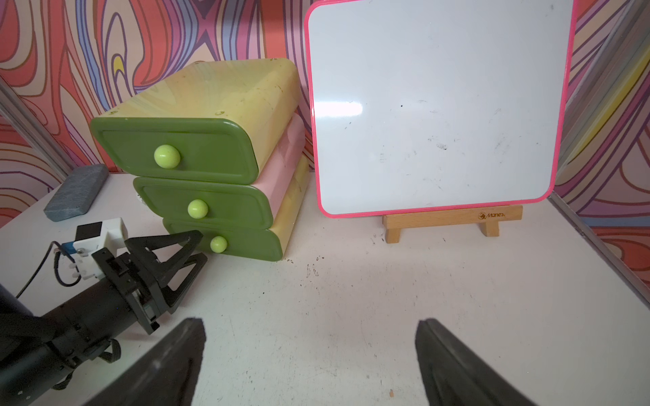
What depth would a depth sensor at the camera report for the point at (556, 203)? Tell me briefly.
=> The camera is 40.8 cm from the point at (556, 203).
What depth would a depth sensor at the camera report for the point at (204, 369)? Tell me briefly.
=> The camera is 27.3 cm from the point at (204, 369).
What depth would a depth sensor at the camera report for the point at (114, 174)? Tell me briefly.
=> The camera is 61.2 cm from the point at (114, 174).
